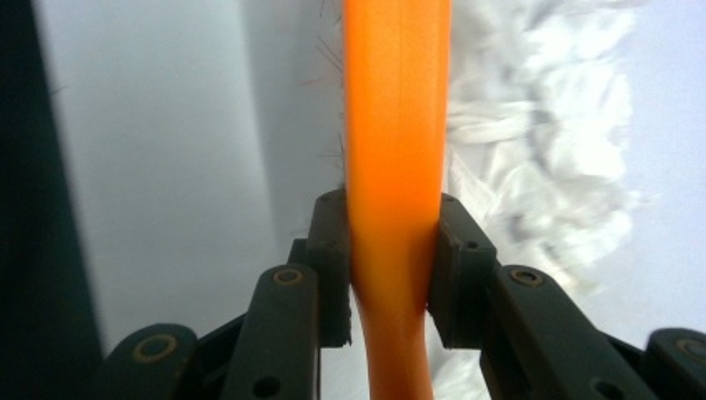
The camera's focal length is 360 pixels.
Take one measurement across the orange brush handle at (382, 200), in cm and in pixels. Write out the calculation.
Physical span: about 2.1 cm
Edge pixels: (348, 200), (438, 200)
Apparent span = 438 - 348 = 90 px
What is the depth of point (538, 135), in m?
0.165
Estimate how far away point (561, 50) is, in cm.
16.4
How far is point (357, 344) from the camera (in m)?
0.160
